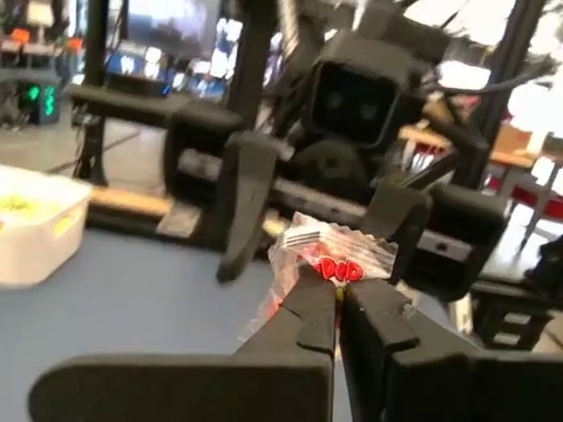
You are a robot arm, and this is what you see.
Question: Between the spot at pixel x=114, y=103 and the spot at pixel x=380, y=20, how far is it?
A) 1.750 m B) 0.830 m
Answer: B

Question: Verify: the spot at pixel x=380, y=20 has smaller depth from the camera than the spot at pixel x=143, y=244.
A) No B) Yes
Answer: B

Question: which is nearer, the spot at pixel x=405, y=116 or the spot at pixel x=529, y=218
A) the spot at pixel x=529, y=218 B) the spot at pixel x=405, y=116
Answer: B

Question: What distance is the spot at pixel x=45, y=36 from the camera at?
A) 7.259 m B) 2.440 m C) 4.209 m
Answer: C

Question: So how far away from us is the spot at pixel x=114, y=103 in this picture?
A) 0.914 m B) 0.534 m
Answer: A

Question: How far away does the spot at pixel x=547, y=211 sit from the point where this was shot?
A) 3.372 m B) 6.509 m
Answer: A

